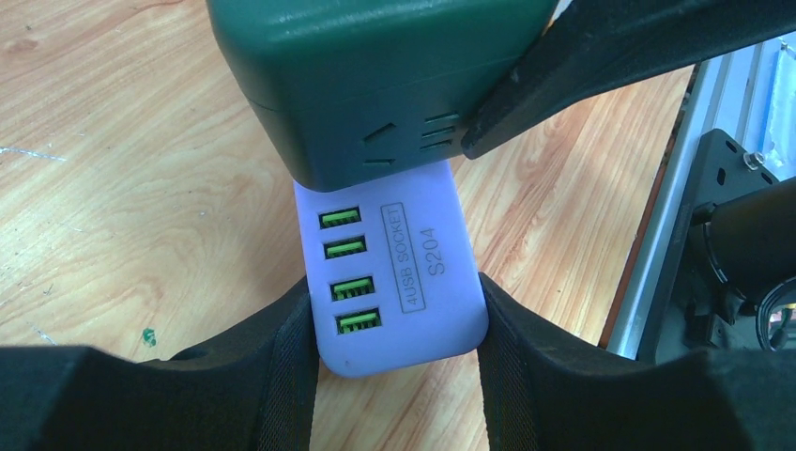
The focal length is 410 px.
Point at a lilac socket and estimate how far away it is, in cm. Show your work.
Pixel: (405, 272)
Edge pixels: (308, 283), (473, 257)
Apparent size = √((473 − 308)² + (283 − 257)²) = 167 px
Physical size ≈ 4.8 cm
Distance from the camera = focal length × physical size ÷ apparent size = 410 × 4.8 ÷ 167 = 11.8 cm
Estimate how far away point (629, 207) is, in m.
0.235
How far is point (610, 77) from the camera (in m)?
0.083
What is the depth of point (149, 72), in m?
0.160
